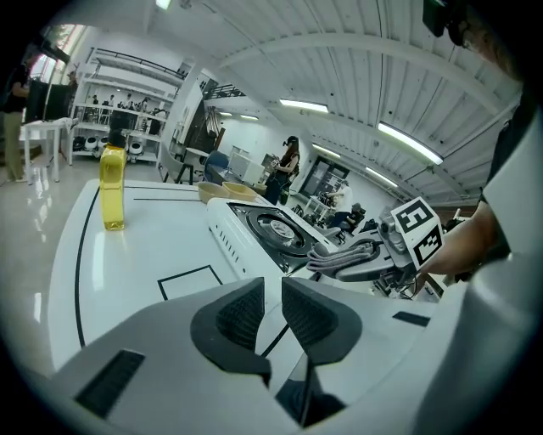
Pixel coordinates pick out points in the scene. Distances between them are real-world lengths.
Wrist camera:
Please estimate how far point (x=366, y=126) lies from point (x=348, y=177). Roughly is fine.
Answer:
310 cm
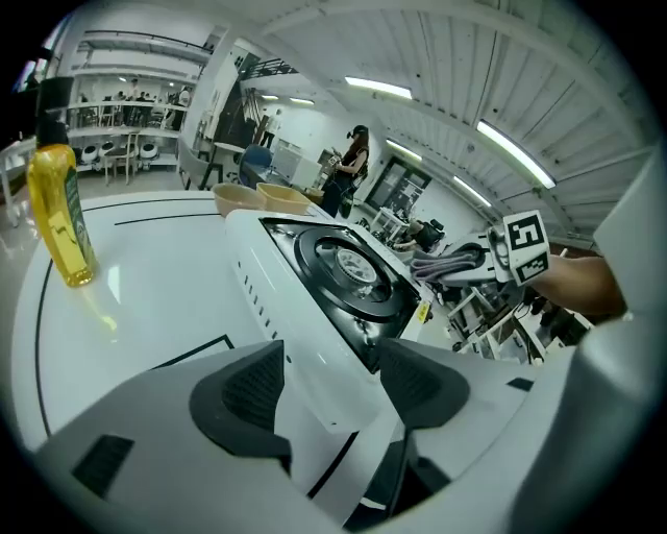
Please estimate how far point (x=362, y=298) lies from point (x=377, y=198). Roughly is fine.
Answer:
589 cm
